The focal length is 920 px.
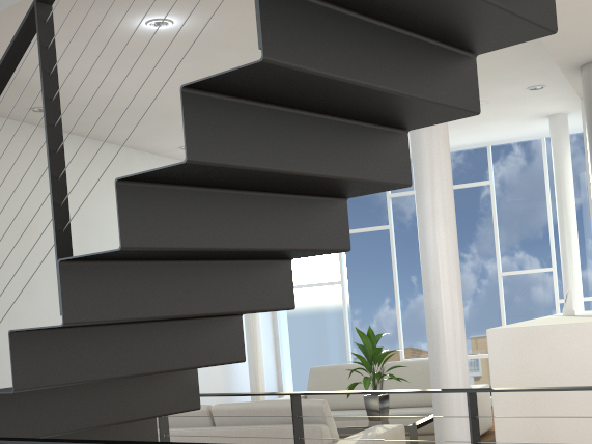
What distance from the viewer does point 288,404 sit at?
4.44m

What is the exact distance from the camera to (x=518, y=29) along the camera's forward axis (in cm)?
242

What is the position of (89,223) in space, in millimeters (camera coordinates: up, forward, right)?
(-16, 6719, -1492)

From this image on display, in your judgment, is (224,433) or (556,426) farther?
(224,433)

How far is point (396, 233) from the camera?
8923 mm

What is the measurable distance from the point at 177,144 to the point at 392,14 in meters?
5.26

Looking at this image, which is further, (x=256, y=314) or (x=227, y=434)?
(x=256, y=314)

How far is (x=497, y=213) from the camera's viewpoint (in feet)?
28.0

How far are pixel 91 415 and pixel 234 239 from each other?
2.89ft

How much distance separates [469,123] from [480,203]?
4.41 ft

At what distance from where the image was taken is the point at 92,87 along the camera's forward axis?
5489 mm

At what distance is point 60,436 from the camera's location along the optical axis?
3.12 meters

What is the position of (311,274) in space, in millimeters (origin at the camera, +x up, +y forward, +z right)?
(-529, 9250, 157)

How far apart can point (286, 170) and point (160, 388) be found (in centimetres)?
120

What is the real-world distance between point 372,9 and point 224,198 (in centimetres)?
64

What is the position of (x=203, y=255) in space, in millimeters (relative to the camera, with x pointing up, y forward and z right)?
(-95, 2575, -257)

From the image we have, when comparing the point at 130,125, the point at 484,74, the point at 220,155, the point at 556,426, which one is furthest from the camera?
the point at 130,125

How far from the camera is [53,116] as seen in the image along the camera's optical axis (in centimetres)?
241

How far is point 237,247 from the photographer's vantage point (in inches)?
98.4

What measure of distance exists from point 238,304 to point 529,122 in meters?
5.34

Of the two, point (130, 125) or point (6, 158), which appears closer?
point (6, 158)

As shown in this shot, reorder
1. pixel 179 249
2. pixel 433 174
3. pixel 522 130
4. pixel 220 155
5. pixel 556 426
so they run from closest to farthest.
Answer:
pixel 220 155
pixel 179 249
pixel 433 174
pixel 556 426
pixel 522 130

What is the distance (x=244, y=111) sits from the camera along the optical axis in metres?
2.22
